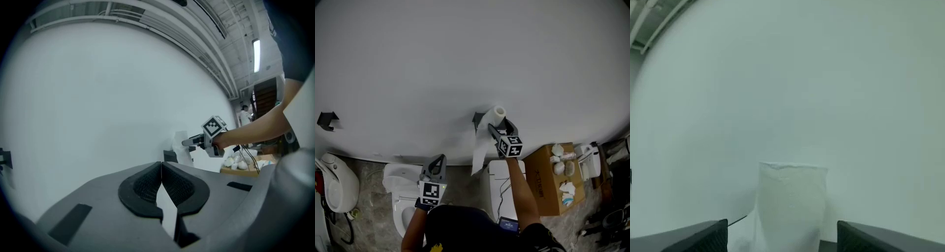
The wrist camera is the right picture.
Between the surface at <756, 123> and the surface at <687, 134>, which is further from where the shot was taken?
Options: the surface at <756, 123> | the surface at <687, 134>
the surface at <687, 134>
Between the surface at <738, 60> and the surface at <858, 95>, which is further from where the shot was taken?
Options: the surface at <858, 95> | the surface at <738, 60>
the surface at <738, 60>
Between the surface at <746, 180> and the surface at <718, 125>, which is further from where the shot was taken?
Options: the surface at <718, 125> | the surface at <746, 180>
the surface at <718, 125>
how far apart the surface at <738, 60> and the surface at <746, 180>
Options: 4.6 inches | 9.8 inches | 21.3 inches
9.8 inches
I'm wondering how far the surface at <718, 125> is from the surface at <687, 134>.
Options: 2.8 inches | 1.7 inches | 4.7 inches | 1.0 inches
4.7 inches
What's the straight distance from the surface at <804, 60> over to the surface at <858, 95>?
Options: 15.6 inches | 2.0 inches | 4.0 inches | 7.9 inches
4.0 inches
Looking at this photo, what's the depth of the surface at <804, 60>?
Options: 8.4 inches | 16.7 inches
8.4 inches
